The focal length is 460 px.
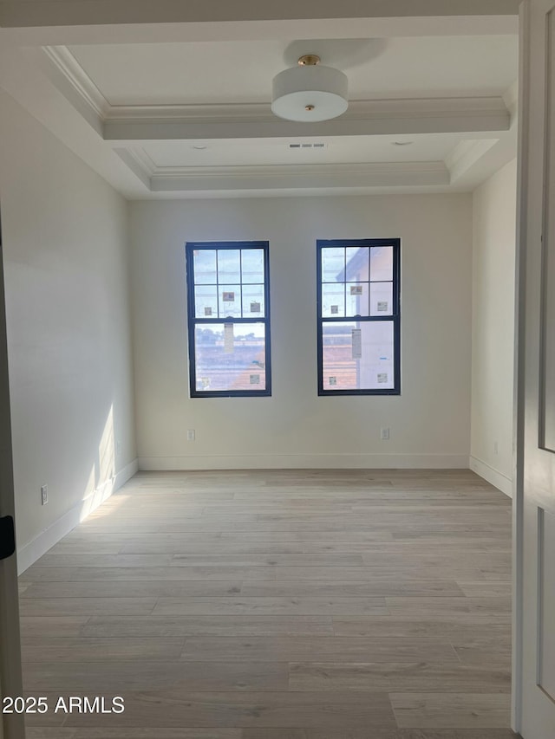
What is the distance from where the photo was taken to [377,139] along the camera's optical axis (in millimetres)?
3721

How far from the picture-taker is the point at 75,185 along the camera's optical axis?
3.70 meters

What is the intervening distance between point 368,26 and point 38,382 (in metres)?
2.82

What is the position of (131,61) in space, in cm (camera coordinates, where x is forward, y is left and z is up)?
(281, 89, 187)

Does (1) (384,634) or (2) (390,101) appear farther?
(2) (390,101)

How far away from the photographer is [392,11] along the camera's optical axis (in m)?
2.19

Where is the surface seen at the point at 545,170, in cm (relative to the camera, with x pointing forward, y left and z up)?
(146, -84, 63)

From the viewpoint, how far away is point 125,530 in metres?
3.52

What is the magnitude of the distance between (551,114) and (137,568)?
3047 millimetres

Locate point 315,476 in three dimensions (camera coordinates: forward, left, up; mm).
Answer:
(4859, -395, -1117)

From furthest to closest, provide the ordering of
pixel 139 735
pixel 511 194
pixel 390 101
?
pixel 511 194, pixel 390 101, pixel 139 735

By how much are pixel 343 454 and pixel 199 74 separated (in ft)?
12.3

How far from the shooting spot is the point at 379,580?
2.71 metres

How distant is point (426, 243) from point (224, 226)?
2.17 m

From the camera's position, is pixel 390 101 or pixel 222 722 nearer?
pixel 222 722

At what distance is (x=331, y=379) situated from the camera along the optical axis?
511 cm

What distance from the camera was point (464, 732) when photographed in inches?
65.8

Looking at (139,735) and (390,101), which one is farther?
(390,101)

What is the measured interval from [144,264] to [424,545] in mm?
3875

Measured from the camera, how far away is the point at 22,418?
2.90 metres

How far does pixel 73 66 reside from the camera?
110 inches

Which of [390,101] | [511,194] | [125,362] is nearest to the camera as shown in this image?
[390,101]

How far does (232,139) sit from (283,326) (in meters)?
2.01
